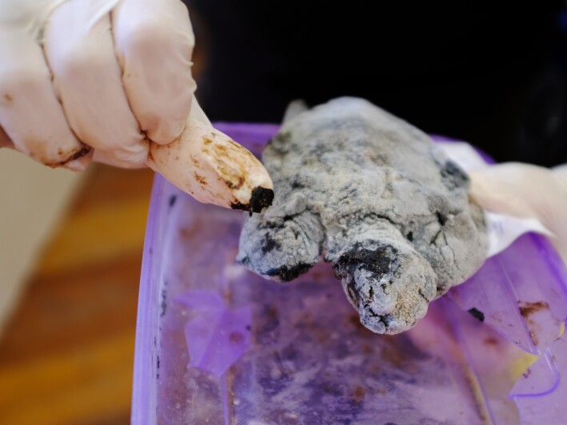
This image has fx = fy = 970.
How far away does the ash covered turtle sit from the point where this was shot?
~16.5 in.

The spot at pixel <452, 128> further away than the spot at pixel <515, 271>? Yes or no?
Yes.

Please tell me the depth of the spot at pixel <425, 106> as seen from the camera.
~24.7 in.

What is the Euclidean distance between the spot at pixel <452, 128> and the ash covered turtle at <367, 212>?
~9.5 in.

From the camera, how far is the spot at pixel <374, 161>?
~17.3 in.

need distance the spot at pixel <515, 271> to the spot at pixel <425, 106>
~7.2 in.

